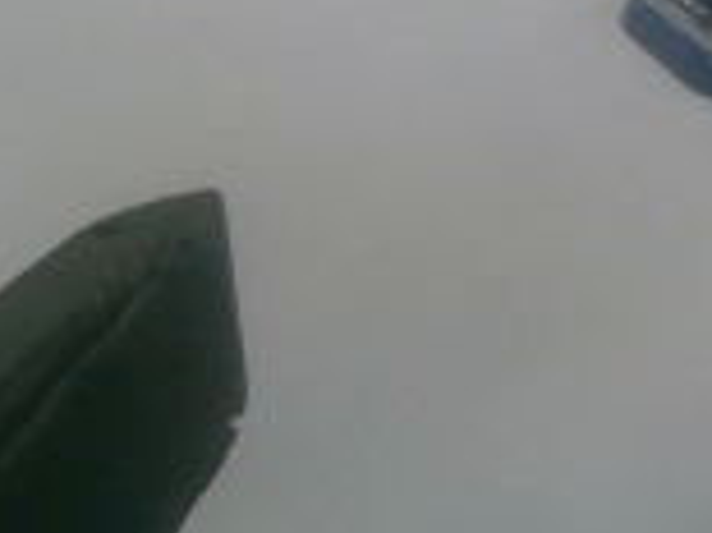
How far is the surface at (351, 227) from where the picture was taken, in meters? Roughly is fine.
0.23 meters
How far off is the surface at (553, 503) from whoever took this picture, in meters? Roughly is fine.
0.18 meters
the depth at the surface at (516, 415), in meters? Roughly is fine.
0.19 meters
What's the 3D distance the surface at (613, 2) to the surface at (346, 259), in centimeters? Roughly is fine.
13 centimeters
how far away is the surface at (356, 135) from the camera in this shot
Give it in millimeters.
257 millimeters
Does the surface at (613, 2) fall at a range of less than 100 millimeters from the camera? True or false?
false
